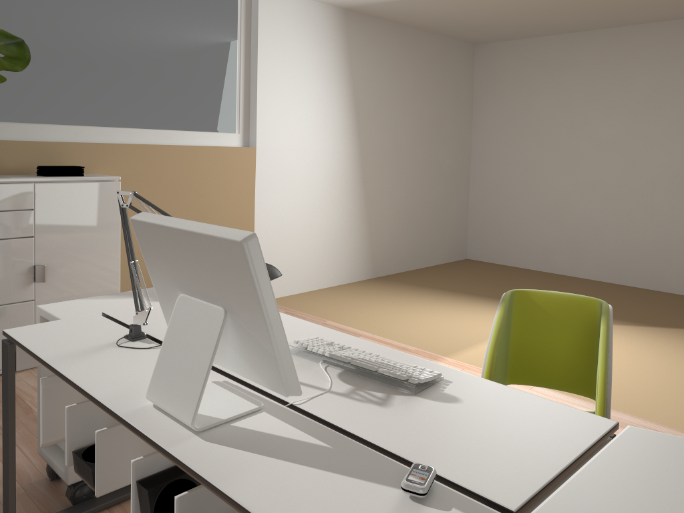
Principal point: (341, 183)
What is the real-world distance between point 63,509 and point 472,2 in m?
4.66

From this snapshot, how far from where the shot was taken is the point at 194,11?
4.52 m

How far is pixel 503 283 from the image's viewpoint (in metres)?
5.95

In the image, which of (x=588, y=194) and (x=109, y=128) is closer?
(x=109, y=128)

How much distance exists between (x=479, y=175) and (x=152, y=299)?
5.42 m

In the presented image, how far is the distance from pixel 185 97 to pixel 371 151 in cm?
207

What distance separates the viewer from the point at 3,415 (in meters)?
1.87

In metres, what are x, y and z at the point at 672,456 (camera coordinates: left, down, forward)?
(-0.66, 0.55, 1.18)

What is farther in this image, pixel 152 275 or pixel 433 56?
pixel 433 56

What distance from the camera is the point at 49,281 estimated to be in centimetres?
341

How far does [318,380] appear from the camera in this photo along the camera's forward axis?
1.52 meters

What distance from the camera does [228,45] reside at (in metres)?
4.77

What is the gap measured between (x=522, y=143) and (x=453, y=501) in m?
6.14

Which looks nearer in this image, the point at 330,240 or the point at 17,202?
the point at 17,202

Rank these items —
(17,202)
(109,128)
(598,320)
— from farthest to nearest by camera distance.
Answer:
(109,128)
(17,202)
(598,320)

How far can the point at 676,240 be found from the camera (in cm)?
567

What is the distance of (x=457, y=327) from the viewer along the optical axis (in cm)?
439

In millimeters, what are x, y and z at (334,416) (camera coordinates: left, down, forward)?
(17, 521, 1317)

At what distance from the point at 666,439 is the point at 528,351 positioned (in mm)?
813

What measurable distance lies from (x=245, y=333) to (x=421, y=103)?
545 cm

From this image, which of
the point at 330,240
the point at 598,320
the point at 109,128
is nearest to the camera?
the point at 598,320

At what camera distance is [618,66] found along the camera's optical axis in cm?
601

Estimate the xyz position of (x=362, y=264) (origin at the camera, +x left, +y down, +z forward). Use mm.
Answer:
(-205, 809, 5918)
